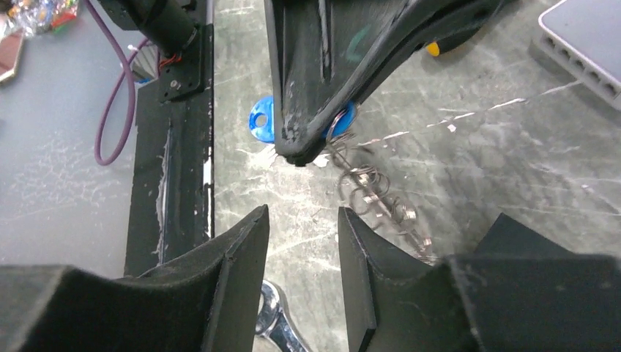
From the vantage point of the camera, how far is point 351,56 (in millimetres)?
133

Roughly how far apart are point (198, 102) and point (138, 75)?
14.2 cm

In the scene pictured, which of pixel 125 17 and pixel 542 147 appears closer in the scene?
pixel 542 147

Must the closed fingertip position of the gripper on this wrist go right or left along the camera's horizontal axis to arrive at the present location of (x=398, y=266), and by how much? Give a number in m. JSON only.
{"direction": "right", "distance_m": 0.025}

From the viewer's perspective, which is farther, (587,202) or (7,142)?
(7,142)

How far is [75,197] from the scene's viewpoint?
43.6 centimetres

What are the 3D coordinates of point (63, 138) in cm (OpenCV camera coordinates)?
(-39.9, -5.7, 49.5)

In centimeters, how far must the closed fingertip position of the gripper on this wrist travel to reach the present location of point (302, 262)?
15.7

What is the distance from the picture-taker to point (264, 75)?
0.389 metres

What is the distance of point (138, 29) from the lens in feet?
1.263

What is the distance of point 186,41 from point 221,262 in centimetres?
44.0

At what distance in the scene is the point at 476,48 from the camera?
0.989ft

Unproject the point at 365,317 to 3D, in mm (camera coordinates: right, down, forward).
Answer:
(10, 30, 66)

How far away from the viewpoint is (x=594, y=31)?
0.810 ft

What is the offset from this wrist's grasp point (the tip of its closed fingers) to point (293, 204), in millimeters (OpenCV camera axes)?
(-17, 11, 167)

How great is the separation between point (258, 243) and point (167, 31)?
0.403 metres

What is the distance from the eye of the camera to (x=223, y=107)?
0.395m

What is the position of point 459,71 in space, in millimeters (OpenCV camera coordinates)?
(136, -98, 300)

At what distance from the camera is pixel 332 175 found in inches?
12.28

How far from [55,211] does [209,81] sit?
28.8 centimetres

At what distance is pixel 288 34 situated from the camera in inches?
5.50

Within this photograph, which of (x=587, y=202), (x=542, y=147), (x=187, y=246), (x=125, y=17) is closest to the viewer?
(x=587, y=202)

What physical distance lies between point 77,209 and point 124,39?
286mm

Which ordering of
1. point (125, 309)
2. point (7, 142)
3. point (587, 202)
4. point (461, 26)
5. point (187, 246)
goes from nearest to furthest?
point (125, 309) → point (461, 26) → point (587, 202) → point (187, 246) → point (7, 142)

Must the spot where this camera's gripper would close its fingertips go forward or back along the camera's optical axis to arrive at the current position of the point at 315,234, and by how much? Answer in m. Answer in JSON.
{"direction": "forward", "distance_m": 0.149}

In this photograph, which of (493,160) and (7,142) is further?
(7,142)

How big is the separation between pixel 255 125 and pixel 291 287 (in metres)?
0.187
